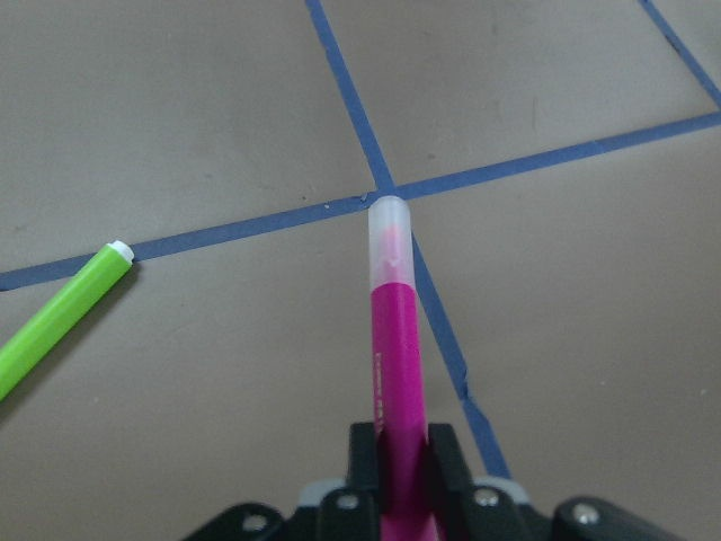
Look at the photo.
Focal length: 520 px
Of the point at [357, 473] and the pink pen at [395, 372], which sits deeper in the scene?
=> pink pen at [395, 372]
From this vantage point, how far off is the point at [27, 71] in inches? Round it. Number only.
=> 12
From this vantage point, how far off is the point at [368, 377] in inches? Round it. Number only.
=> 10
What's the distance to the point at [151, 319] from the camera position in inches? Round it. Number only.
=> 10
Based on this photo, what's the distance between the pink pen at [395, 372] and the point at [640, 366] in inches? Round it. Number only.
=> 7
